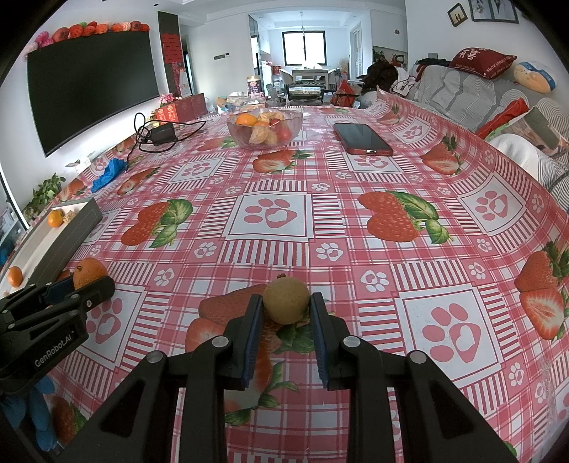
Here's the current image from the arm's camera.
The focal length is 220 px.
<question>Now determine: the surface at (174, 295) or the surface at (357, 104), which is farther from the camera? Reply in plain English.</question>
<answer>I'd go with the surface at (357, 104).</answer>
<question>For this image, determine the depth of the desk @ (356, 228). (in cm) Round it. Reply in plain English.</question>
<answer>18 cm from the camera.</answer>
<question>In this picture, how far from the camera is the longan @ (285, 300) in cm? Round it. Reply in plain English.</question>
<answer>I'd say 11 cm.</answer>
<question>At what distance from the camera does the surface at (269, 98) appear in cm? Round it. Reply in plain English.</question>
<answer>The camera is 98 cm from the surface at (269, 98).</answer>
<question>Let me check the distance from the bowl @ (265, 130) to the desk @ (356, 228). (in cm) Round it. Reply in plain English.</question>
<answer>My estimate is 21 cm.</answer>
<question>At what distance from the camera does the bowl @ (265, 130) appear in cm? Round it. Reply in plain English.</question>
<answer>It's about 29 cm away.</answer>
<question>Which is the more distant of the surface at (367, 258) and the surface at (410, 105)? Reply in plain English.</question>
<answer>Looks like the surface at (410, 105).</answer>
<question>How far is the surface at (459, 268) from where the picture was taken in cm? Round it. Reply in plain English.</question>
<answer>It's 13 cm away.</answer>
